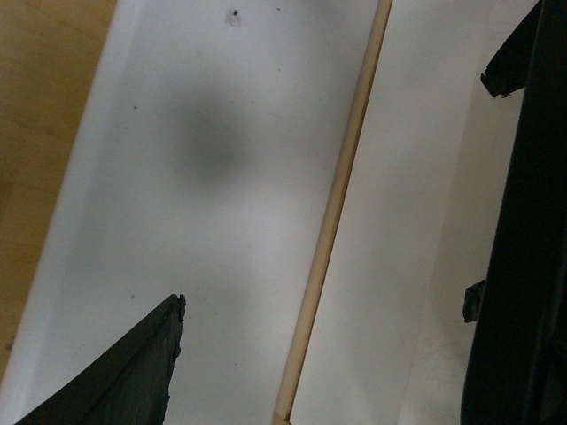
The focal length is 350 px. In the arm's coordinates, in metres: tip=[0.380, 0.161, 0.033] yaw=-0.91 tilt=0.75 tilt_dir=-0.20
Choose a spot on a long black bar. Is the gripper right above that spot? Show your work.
Long black bar: pixel (518, 257)
Going straight down, the gripper lands at: (169, 241)
Gap right in the picture ≈ 0.021 m
Gap up in the picture ≈ 0.016 m (measured in the arm's xy plane; from this camera angle, the point appears below the landing spot)
Picture right, in the arm's axes = (cos(yaw), sin(yaw)) = (cos(-0.91), sin(-0.91)) = (0.614, -0.790)
Picture up, in the arm's axes = (-sin(yaw), cos(yaw)) = (0.790, 0.614)
Move = gap right × picture right + gap up × picture up = 0.021 × (0.614, -0.790) + 0.016 × (0.790, 0.614) = (0.026, -0.007) m
New position = tip + move = (0.380, 0.161) + (0.026, -0.007) = (0.406, 0.154) m
Distance to move = √(0.026² + (-0.007)²) = 0.027 m
Lined up (within 0.02 m)? 0.027 ≥ 0.02, so no
